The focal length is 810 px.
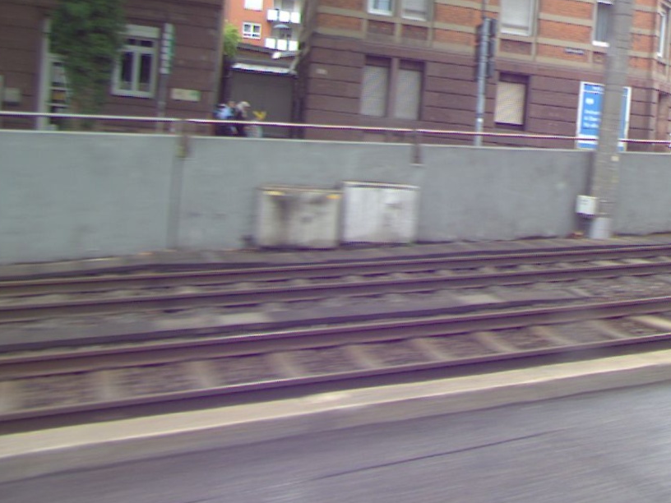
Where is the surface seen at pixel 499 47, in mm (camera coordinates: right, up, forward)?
(5188, 6275, 25206)

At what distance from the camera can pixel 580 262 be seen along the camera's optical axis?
401 inches

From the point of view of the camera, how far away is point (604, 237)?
41.8ft

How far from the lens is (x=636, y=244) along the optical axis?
1229 centimetres

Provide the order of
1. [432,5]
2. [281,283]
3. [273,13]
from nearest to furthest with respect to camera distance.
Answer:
[281,283] → [432,5] → [273,13]

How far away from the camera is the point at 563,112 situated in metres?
25.6

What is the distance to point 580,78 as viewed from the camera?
2560cm

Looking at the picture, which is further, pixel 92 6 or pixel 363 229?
pixel 92 6

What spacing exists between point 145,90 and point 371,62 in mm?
6450

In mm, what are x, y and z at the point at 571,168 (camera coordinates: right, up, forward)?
(4101, 1355, 13686)

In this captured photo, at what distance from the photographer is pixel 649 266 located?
10.4 meters

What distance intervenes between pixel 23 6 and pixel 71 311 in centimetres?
1758

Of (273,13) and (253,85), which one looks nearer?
(253,85)

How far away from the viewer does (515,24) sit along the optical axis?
83.4 ft

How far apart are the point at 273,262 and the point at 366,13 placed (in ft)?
50.3

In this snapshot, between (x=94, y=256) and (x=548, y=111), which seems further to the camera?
(x=548, y=111)

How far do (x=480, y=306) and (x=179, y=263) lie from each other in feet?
13.7

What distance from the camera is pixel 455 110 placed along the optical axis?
82.5 ft

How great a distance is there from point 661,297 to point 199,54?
717 inches

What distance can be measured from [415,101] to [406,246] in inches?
554

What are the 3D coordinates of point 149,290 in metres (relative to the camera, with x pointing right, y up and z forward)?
(-2.01, -0.39, 9.87)

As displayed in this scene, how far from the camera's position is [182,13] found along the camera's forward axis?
78.4 feet

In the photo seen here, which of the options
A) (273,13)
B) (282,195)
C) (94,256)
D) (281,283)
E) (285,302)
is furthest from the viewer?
(273,13)
